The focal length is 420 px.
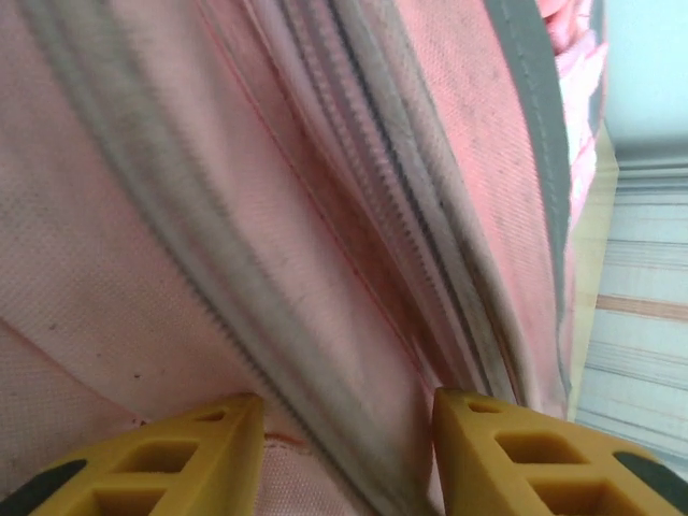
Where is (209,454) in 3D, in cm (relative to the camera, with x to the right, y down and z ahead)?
(-2.1, 3.1, 6.7)

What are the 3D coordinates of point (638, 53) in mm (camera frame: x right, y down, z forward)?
(423, -291, 593)

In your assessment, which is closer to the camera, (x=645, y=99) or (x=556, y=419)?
(x=556, y=419)

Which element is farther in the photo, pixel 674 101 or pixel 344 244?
pixel 674 101

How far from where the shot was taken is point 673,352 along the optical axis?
66.1 cm

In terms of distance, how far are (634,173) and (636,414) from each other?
16.92 inches

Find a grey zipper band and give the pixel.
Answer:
(214, 280)

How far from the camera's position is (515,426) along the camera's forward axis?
0.072 m

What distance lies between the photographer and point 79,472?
62 millimetres

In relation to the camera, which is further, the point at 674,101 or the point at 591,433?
the point at 674,101

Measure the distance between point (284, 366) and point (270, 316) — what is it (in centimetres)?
1.0

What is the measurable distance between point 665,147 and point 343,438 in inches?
36.40

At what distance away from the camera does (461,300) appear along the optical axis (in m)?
0.082

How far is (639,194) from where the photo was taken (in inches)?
30.03

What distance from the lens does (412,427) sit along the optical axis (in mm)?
88

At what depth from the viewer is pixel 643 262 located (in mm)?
725

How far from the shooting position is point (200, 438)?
7.2 cm

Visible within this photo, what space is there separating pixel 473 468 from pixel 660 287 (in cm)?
81.6
